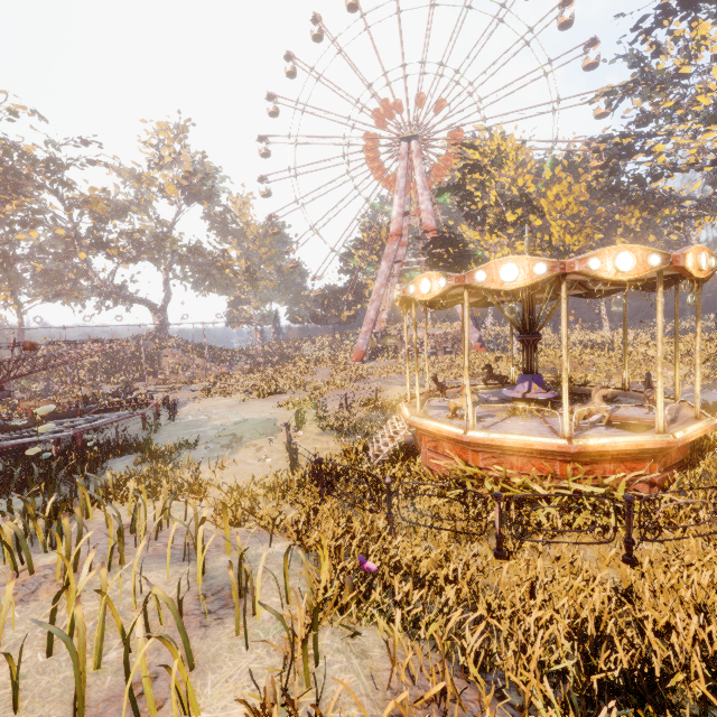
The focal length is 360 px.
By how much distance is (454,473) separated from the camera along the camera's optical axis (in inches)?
360

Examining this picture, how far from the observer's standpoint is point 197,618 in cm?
454

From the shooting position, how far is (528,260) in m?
7.17

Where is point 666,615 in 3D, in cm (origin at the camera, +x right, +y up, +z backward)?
(383, -320, -446)

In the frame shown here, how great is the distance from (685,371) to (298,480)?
25.2 metres

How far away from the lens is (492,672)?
3551 mm

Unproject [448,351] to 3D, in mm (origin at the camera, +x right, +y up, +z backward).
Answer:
(12193, 985, -48469)

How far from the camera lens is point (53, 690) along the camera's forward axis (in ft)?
11.9

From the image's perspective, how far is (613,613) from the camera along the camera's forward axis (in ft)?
14.7

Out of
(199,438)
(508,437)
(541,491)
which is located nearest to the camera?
(541,491)

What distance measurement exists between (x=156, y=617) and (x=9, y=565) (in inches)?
141

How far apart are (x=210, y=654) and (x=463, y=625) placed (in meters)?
2.85

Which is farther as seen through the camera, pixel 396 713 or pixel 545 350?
pixel 545 350

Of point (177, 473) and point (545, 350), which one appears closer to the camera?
point (177, 473)

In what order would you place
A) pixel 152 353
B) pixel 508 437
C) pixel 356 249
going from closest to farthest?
1. pixel 508 437
2. pixel 152 353
3. pixel 356 249

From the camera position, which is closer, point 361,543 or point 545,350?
point 361,543

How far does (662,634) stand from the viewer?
4.27 meters

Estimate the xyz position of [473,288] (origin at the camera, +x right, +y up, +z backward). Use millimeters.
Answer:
(2678, 1633, -8359)

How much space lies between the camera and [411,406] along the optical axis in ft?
38.0

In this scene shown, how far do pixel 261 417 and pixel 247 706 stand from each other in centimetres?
1526

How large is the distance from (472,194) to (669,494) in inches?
1247

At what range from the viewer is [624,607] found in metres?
4.79

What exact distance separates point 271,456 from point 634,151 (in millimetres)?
37353
